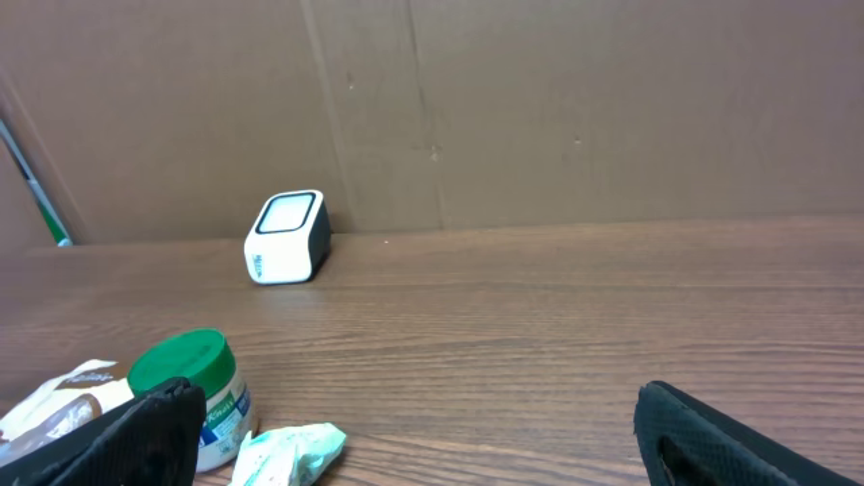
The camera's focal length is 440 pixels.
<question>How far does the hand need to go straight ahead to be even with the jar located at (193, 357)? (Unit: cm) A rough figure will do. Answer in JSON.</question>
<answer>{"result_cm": 17}</answer>
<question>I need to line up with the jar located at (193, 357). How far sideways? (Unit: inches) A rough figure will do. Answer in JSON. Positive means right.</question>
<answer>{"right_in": -7}</answer>
